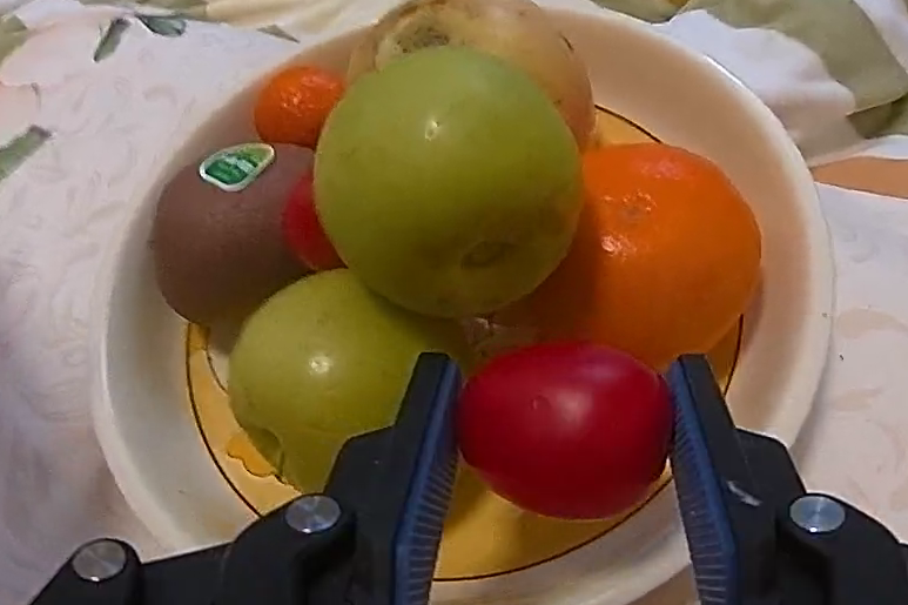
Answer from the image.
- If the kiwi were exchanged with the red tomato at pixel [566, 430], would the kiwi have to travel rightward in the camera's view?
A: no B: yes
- B
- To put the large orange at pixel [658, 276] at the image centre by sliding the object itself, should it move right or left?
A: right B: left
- B
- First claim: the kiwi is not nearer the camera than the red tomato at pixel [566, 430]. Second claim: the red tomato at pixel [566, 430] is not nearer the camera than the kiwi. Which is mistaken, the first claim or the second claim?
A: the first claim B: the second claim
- B
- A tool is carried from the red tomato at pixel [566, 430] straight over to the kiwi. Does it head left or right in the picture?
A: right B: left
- B
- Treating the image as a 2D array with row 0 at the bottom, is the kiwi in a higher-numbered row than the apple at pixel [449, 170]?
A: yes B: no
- B
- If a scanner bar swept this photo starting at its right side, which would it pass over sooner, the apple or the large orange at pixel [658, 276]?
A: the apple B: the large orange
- B
